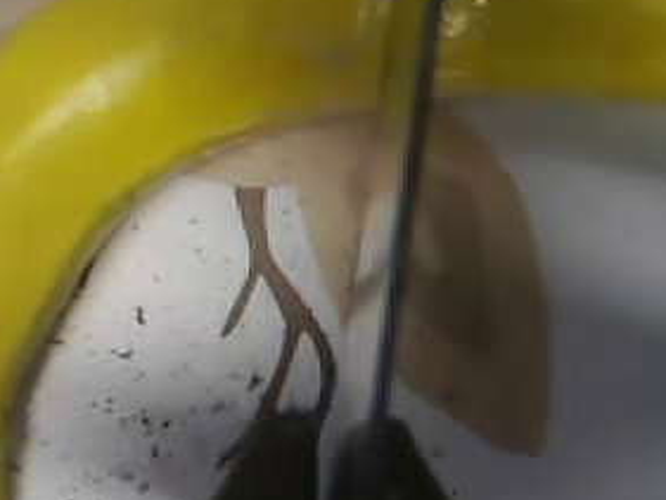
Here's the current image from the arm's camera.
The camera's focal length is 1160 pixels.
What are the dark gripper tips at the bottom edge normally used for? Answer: They are normally used for grasping and holding objects.
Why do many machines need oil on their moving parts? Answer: Oil reduces friction and wear between parts that rub together.
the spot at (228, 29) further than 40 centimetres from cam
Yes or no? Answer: No.
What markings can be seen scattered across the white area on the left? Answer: It has small, irregular black specks scattered across it.
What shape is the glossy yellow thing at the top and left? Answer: A thick, rounded arch
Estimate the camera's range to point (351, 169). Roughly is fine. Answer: 20 centimetres.
